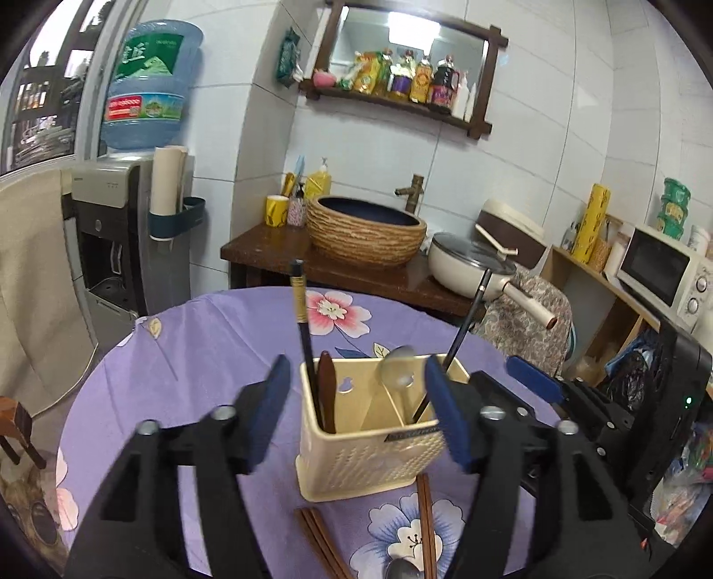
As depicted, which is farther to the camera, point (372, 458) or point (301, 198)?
point (301, 198)

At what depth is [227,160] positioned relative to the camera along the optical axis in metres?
0.664

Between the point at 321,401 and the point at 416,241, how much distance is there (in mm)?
642

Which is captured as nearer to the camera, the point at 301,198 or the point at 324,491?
the point at 324,491

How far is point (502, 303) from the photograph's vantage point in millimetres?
733

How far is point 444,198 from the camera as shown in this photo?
103.9 centimetres

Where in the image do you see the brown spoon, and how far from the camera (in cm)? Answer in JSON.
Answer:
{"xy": [327, 396], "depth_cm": 19.8}

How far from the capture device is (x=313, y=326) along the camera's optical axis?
48.1 cm

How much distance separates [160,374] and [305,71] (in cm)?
112.9

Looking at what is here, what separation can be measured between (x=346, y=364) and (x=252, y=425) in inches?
5.49

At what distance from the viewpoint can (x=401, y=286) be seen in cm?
72.8

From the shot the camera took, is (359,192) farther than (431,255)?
Yes

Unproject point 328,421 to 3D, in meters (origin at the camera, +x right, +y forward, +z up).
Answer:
(-0.023, 0.204, -0.109)

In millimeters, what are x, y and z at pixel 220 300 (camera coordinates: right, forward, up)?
(-251, 462, -23)

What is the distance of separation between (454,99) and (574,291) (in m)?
1.036

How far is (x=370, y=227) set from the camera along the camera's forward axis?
688mm

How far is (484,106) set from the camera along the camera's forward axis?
2.684 ft

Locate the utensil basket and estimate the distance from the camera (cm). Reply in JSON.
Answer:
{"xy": [370, 459], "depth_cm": 17.6}

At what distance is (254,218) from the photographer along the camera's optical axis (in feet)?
2.941
